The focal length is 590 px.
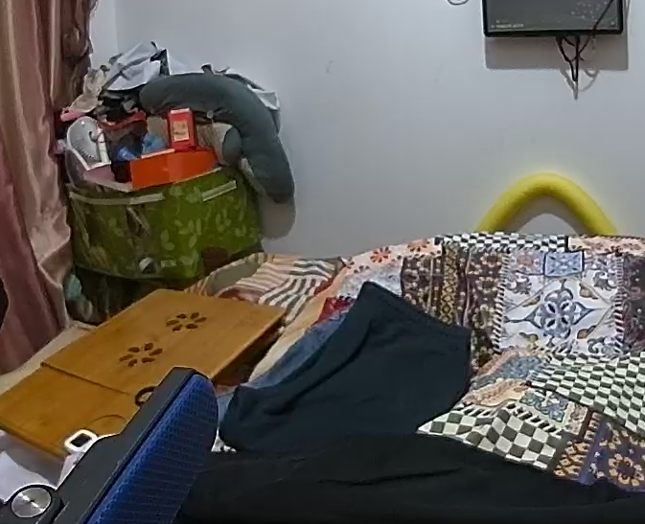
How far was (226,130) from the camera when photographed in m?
1.893

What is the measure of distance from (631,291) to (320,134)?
133.2 centimetres

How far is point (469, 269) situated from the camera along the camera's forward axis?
3.257 ft

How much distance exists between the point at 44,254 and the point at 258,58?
3.296 feet

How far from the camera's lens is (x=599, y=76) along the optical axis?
1.486 metres

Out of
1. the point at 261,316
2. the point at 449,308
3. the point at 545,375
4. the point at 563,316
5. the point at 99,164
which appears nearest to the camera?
the point at 545,375

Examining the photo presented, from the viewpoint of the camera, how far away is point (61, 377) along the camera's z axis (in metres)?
0.948

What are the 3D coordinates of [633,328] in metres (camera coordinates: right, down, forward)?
(0.444, 0.103, 0.771)

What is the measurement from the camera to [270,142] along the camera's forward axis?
1.949 metres

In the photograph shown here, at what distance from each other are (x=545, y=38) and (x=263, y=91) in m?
0.955

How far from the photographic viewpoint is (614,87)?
1478 millimetres

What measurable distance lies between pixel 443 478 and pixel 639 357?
399 mm

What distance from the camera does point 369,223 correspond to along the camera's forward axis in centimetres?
199.9

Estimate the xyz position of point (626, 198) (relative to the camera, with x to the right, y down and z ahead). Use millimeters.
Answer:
(885, -180, 1573)

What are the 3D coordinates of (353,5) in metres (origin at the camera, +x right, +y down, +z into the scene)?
(0.072, -0.807, 1.759)

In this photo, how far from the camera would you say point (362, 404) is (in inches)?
28.87

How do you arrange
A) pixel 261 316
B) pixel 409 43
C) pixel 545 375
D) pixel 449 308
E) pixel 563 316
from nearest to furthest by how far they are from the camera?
pixel 545 375 → pixel 563 316 → pixel 449 308 → pixel 261 316 → pixel 409 43

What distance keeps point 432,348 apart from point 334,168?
125.9 centimetres

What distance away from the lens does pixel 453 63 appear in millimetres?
1679

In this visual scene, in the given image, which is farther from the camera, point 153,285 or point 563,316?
point 153,285

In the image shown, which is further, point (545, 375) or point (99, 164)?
point (99, 164)

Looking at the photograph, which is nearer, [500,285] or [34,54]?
[500,285]

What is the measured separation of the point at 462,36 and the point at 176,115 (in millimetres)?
912
